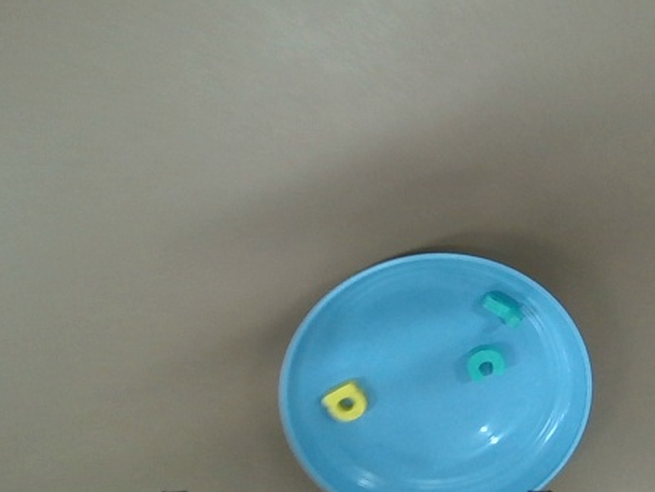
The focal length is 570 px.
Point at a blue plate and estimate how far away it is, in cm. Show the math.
Position in the image: (448, 447)
Edge pixels: (280, 390), (590, 390)
Size in the image = 590 - 280 = 310 px
True size ~ 19.8 cm
Distance from the camera = focal length * true size / size in the image = 570 * 19.8 / 310 = 36.4 cm
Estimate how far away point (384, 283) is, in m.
0.355
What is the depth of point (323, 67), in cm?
32.0
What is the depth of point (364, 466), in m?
0.397
